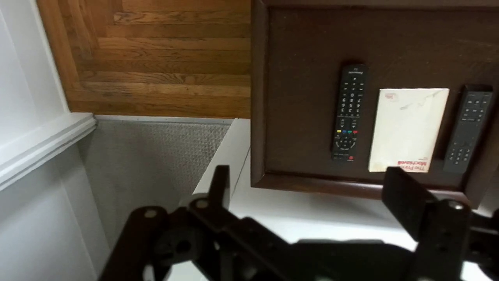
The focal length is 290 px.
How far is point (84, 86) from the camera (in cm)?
150.6
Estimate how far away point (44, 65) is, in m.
1.422
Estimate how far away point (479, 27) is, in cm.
49.1
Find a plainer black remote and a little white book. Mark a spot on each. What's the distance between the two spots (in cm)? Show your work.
Plainer black remote: pixel (469, 128), depth ≈ 54.9 cm
Little white book: pixel (409, 128), depth ≈ 58.3 cm
Gap in the image plane ≈ 9.6 cm
Depth gap = 58.3 − 54.9 = 3.4 cm
Straight-line distance = √(gap in the image plane² + depth gap²) = √(9.6² + 3.4²) = 10.2 cm
